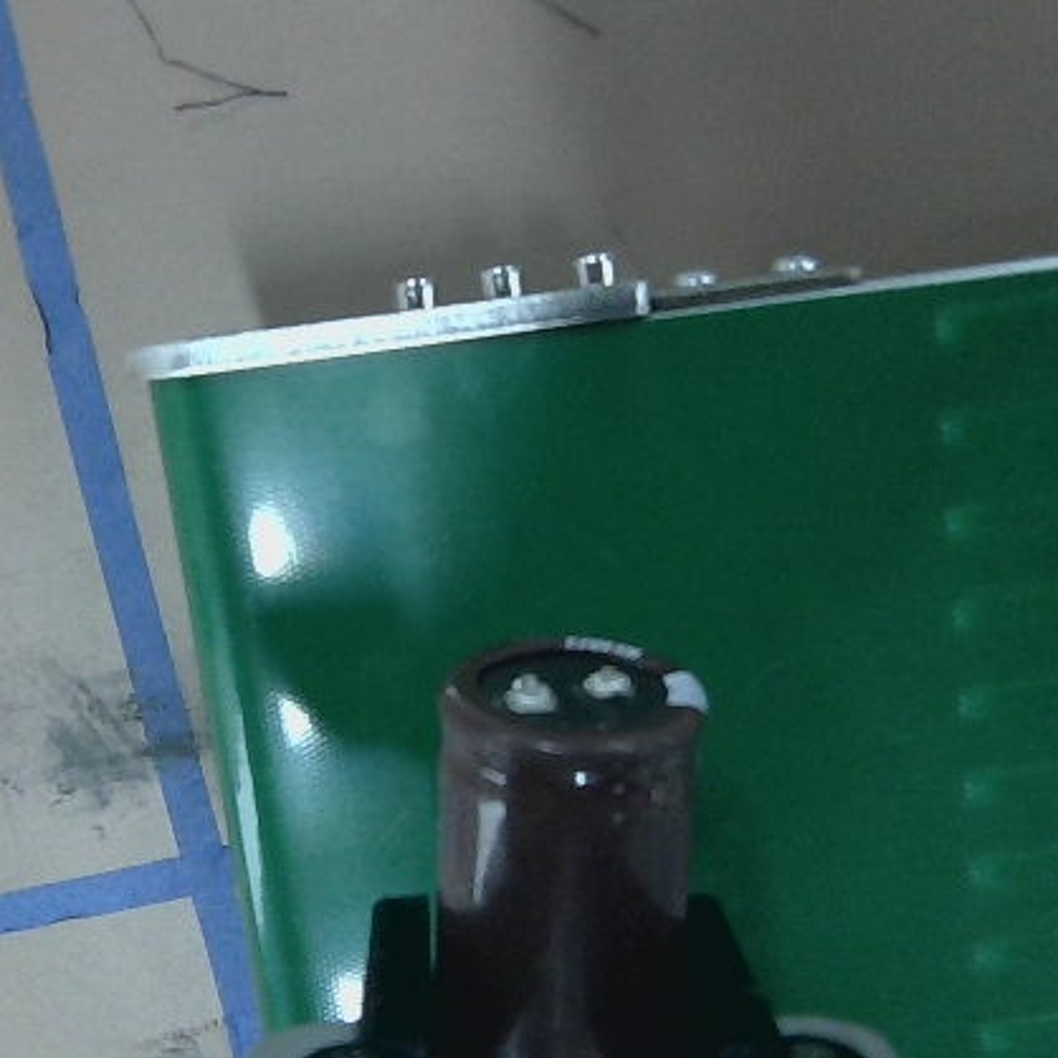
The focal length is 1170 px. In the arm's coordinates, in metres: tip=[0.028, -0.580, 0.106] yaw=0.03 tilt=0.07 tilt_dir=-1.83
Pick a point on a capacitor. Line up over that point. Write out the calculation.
Capacitor: at (565, 877)
Spot straight below the gripper: (542, 971)
Offset right in the image ≈ 0.001 m
Offset up in the image ≈ 0.026 m
Image right, in the arm's axes = (cos(yaw), sin(yaw)) = (cos(0.03), sin(0.03)) = (1.000, 0.030)
Image up, in the arm's axes = (-sin(yaw), cos(yaw)) = (-0.030, 1.000)
Move = offset right × image right + offset up × image up = 0.001 × (1.000, 0.030) + 0.026 × (-0.030, 1.000) = (0.000, 0.026) m
New position = tip + move = (0.028, -0.580) + (0.000, 0.026) = (0.028, -0.554) m
Distance to move = √(0.000² + 0.026²) = 0.026 m
Lined up before moving (within 0.02 m)? 0.026 ≥ 0.02, so no
